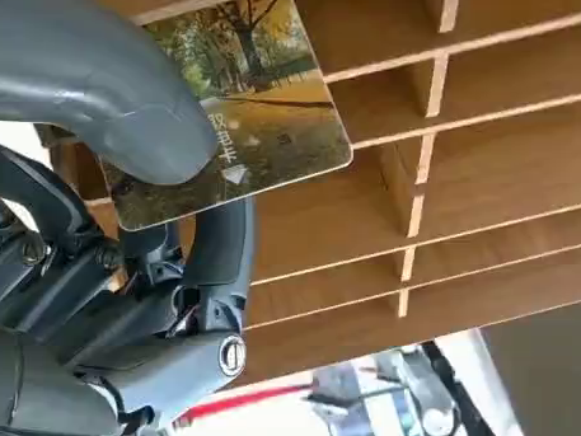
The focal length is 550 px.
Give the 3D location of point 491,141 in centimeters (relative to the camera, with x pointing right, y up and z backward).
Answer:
(7.7, 3.0, -23.1)

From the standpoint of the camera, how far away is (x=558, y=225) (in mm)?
246

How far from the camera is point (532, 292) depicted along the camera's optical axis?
0.264 m

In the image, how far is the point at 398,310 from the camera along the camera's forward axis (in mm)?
257

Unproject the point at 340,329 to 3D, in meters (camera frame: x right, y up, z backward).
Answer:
(0.022, -0.051, -0.259)

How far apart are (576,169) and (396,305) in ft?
0.292

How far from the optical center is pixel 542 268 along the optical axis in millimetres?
266

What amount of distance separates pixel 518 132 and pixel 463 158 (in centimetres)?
2.4

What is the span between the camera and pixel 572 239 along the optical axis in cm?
24.3

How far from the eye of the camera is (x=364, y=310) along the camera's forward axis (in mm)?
261

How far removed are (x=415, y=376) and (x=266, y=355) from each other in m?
1.722

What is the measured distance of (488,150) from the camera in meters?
0.230

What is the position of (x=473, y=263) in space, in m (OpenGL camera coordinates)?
(0.073, -0.019, -0.241)

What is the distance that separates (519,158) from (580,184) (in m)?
0.023

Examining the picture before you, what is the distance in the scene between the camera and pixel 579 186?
22.3cm

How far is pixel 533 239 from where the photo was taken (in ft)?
0.801
